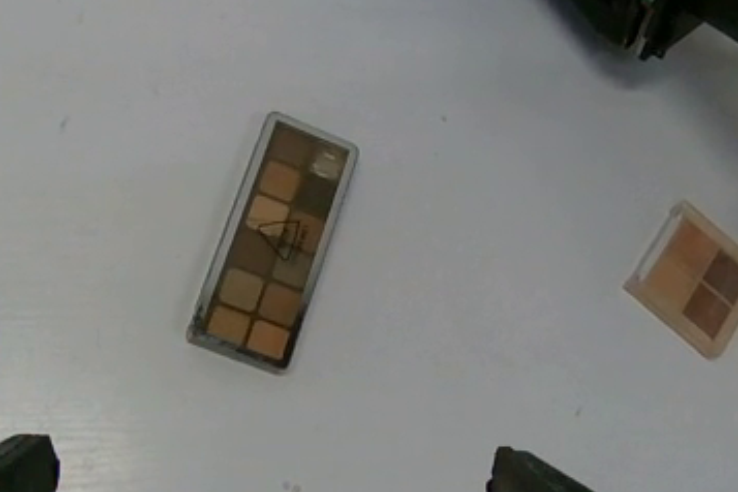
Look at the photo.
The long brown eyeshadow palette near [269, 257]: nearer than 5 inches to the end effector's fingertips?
no
